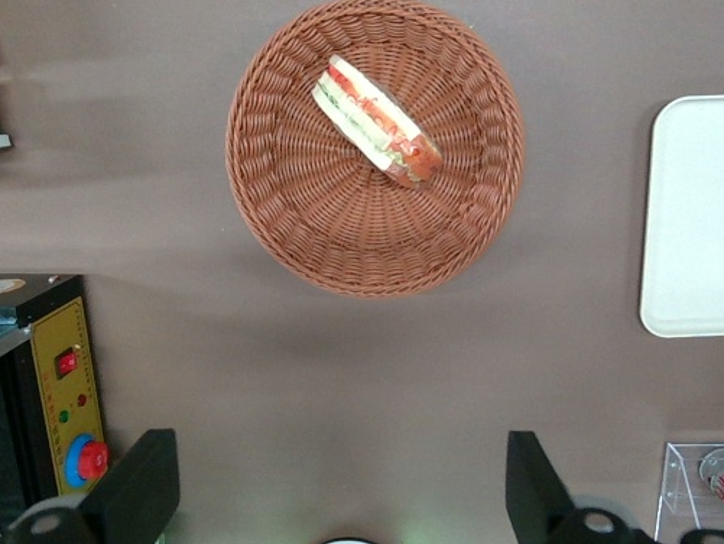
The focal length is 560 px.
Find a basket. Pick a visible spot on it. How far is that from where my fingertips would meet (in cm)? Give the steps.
Where the fingertips would meet: at (346, 439), depth ~ 16.3 cm
Basket: at (363, 236), depth ~ 61.4 cm
Ahead = object depth - fingertip depth = 61.4 - 16.3 = 45.1 cm
Right of the fingertips ~ -1.5 cm
Down from the fingertips ~ -7.7 cm
Total distance = sqrt(ahead**2 + right**2 + down**2) = sqrt(45.1**2 + (-1.5)**2 + (-7.7)**2) = 45.8 cm
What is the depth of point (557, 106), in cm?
58.7
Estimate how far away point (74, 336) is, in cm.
62.6
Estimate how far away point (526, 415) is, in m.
0.68
